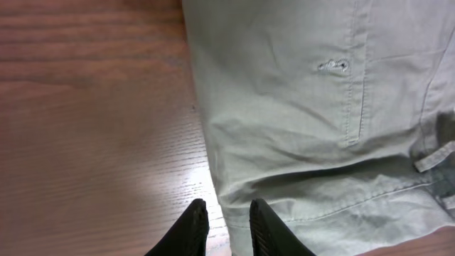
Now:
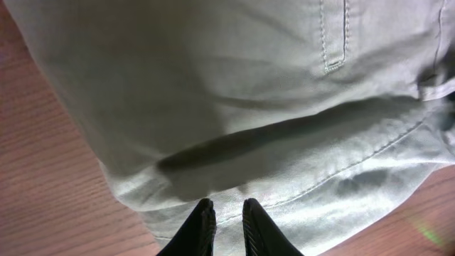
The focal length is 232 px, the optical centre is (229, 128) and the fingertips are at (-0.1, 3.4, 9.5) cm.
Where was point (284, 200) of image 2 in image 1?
[313, 218]
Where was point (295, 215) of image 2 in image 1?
[318, 231]
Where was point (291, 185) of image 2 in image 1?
[317, 208]
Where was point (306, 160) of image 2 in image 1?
[327, 193]
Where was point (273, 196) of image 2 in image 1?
[306, 213]
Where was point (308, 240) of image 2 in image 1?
[322, 251]
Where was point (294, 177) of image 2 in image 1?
[319, 203]
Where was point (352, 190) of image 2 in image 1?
[358, 223]
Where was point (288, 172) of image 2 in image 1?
[315, 199]
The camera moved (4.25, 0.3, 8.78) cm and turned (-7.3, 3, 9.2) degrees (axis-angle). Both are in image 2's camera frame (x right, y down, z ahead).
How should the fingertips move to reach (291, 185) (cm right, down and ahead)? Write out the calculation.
Same point in image 1: (317, 208)
Lens distortion: small, but the parallax is too slight for a reliable depth
Estimated depth ~ 15.3 cm
Right of the camera = (x - centre x) * depth / focal length = (291 - 229) * 15.3 / 232 = 4.1 cm
Down from the camera = (y - centre y) * depth / focal length = (185 - 128) * 15.3 / 232 = 3.8 cm
Offset = (right, down, depth) - fingertips = (4.1, 3.8, 15.3) - (-0.1, 3.4, 9.5) = (4.2, 0.4, 5.8) cm
Between the fingers? no
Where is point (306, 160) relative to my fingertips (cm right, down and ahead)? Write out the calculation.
Same point in image 1: (327, 193)
Lens distortion: small, but the parallax is too slight for a reliable depth
Estimated depth ~ 15.1 cm
Right of the camera = (x - centre x) * depth / focal length = (306 - 229) * 15.1 / 232 = 5.0 cm
Down from the camera = (y - centre y) * depth / focal length = (160 - 128) * 15.1 / 232 = 2.1 cm
Offset = (right, down, depth) - fingertips = (5.0, 2.1, 15.1) - (-0.1, 3.4, 9.5) = (5.1, -1.3, 5.6) cm
Between the fingers? no
